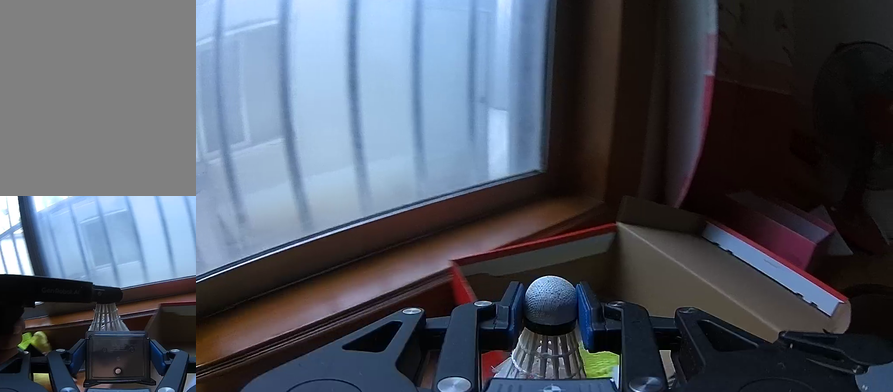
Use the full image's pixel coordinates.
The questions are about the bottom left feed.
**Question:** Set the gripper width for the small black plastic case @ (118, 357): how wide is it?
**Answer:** About 4.5 cm, judging by the image.

